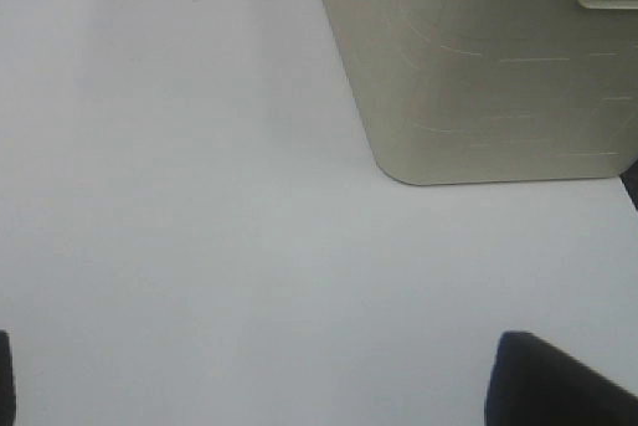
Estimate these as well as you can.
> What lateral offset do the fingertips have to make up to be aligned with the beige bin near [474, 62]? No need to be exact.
Right 0.14 m.
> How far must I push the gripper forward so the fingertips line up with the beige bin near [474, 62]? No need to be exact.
~0.28 m.
